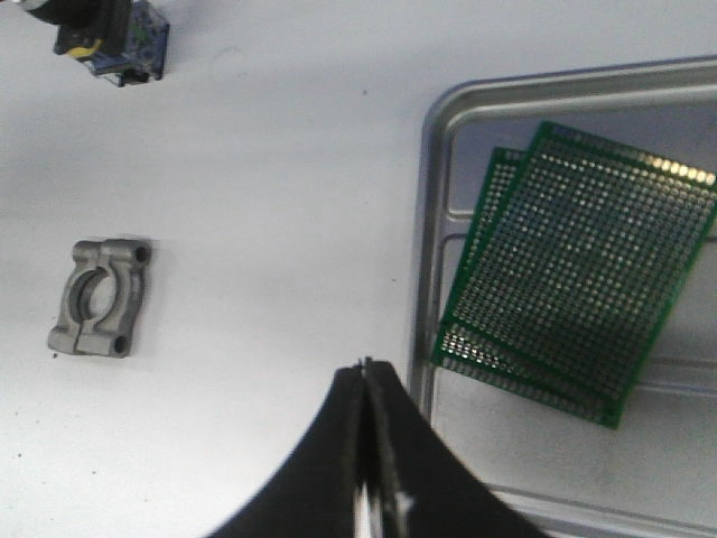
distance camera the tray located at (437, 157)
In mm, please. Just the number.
207
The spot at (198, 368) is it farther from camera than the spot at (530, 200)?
yes
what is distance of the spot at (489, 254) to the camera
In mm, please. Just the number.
192
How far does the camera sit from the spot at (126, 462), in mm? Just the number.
234
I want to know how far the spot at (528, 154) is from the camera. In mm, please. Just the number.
195
